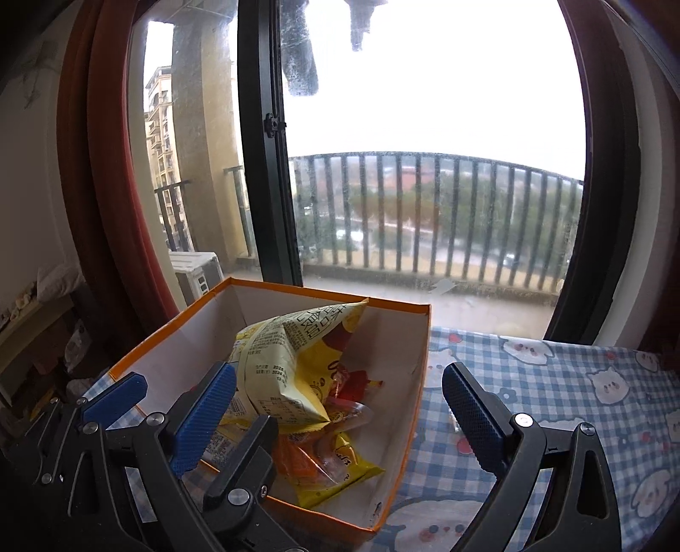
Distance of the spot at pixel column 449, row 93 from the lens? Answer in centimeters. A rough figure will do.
38 cm

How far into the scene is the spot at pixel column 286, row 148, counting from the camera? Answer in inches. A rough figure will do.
22 in

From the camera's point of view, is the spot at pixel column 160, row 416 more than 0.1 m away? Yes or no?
no

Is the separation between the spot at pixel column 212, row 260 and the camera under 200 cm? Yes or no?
yes

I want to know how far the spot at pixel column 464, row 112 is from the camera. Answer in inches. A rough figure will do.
16 in

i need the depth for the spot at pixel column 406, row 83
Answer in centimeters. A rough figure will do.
40 cm

